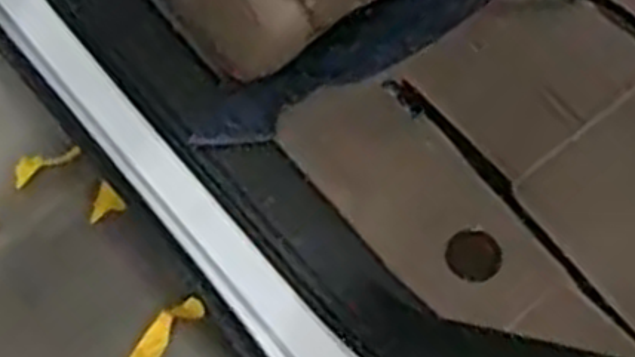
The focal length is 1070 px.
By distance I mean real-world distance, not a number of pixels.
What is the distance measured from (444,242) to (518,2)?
320 mm

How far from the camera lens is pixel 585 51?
4.148ft

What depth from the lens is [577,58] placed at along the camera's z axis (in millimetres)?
1264

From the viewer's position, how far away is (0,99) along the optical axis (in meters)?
1.456

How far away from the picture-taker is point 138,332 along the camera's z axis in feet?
4.861

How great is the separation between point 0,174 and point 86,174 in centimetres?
11.6

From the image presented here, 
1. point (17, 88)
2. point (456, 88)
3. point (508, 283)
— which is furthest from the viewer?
point (17, 88)

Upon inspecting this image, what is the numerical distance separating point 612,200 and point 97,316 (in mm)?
714

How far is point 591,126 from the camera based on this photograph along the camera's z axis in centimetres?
124.6

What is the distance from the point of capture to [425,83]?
1.267 metres

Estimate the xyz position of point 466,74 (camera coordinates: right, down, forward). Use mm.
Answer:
(177, -124, 1270)

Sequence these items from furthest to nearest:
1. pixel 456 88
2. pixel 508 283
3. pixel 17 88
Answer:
pixel 17 88
pixel 456 88
pixel 508 283

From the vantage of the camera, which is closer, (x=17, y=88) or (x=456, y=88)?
(x=456, y=88)

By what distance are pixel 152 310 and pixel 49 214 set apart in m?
0.200

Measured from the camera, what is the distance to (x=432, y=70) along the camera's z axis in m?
1.269

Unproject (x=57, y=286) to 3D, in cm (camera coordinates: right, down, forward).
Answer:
(-36.2, 15.0, 150.3)

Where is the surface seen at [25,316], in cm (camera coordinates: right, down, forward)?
(-40.2, 19.1, 149.5)

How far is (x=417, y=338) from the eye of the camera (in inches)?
41.01

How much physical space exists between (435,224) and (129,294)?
0.512 meters

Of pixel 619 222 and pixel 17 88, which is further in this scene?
pixel 17 88

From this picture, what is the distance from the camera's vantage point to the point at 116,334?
148.1cm

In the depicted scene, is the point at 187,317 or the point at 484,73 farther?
the point at 187,317

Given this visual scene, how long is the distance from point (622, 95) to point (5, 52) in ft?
2.586
